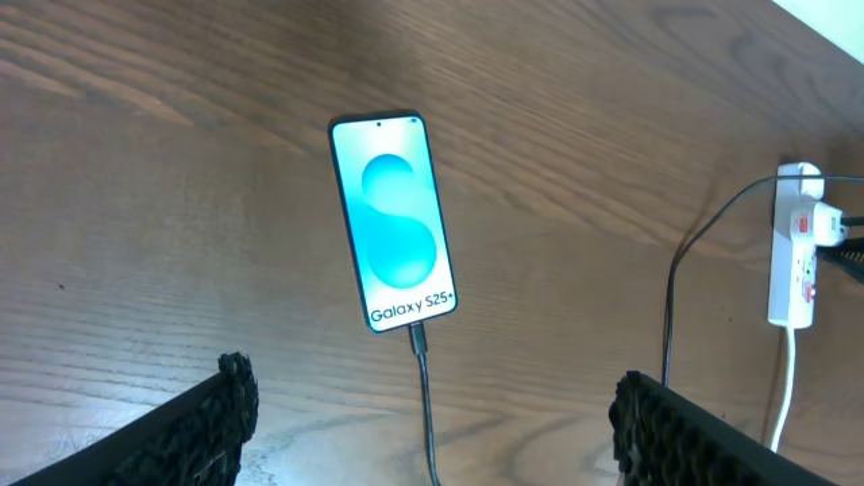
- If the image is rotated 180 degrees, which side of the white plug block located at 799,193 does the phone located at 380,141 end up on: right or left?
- right
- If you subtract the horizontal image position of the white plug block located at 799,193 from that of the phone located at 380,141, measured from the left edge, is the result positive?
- no
